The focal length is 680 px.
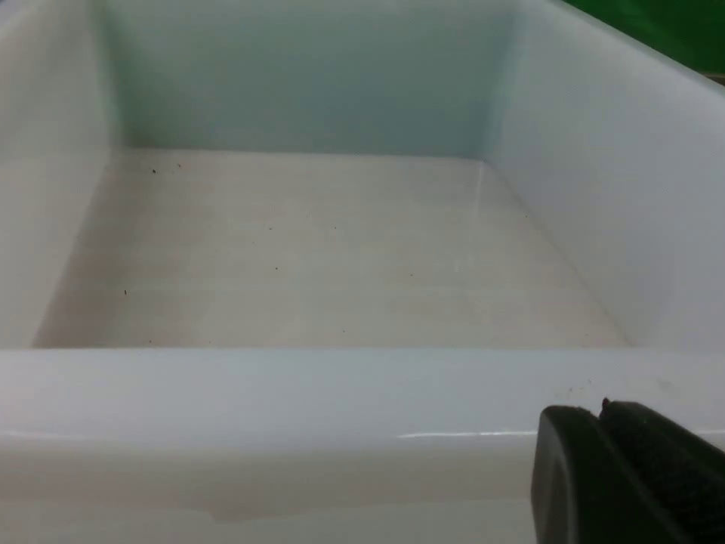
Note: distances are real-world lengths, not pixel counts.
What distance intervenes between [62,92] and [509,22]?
363 millimetres

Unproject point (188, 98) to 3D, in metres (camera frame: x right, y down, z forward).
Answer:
(-0.144, -0.144, 0.564)

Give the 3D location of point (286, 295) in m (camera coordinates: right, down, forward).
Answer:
(-0.046, 0.015, 0.414)

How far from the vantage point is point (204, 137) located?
582 millimetres

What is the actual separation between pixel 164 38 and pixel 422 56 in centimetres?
21.1

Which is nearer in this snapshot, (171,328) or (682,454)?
(682,454)

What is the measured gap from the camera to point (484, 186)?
0.589 metres

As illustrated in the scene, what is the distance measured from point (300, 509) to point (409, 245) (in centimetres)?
35.7

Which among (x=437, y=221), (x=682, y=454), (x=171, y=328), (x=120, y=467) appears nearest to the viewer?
(x=682, y=454)

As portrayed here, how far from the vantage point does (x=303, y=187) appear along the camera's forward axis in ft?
1.801

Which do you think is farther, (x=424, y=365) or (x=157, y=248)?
(x=157, y=248)

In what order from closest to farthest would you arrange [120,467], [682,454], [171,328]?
[682,454] → [120,467] → [171,328]

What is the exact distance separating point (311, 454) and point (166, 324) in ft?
0.861

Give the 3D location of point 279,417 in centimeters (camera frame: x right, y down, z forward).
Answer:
(-1.6, 2.9, 13.4)

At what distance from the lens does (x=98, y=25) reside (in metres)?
0.511

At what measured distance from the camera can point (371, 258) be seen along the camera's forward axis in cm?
46.4

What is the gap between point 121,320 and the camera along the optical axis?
37.2cm

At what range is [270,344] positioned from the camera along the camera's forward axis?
37.3cm

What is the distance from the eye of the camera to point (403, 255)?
47.3cm

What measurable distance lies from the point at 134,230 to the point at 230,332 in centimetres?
13.0

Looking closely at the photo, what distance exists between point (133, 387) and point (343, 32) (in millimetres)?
477

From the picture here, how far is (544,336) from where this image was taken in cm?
41.0

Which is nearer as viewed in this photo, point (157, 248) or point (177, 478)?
point (177, 478)
